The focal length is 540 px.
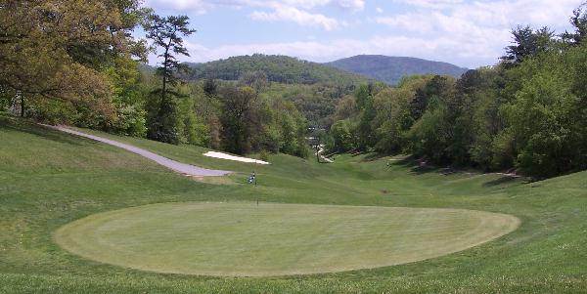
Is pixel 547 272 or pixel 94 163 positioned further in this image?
pixel 94 163

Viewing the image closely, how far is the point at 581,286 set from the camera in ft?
31.6

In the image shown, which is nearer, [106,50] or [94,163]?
[94,163]

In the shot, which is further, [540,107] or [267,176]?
[540,107]

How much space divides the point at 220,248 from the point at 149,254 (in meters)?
1.94

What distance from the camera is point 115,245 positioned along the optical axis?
1579cm

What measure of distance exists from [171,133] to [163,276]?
2161 inches

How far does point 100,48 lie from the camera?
46.5 m

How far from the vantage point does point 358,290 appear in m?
10.3

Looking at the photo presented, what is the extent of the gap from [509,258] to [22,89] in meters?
34.7

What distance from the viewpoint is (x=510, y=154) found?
6625 cm

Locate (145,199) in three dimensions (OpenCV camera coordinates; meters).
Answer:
(-7.55, 2.69, 27.61)

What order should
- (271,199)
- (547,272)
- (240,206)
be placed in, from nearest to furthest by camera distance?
1. (547,272)
2. (240,206)
3. (271,199)

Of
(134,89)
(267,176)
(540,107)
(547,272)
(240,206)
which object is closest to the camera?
(547,272)

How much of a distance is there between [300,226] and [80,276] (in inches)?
313

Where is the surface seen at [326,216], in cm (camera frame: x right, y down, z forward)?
(130, 275, 2144)

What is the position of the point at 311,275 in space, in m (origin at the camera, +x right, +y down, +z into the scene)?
(0.42, 3.03, 12.70)

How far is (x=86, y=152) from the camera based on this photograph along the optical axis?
36.1 meters

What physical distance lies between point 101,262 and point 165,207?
10469 mm

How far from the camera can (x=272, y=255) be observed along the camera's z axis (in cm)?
1439

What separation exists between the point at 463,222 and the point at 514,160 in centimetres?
4499

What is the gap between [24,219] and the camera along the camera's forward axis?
20.6 metres

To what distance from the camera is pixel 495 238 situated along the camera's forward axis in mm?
17125
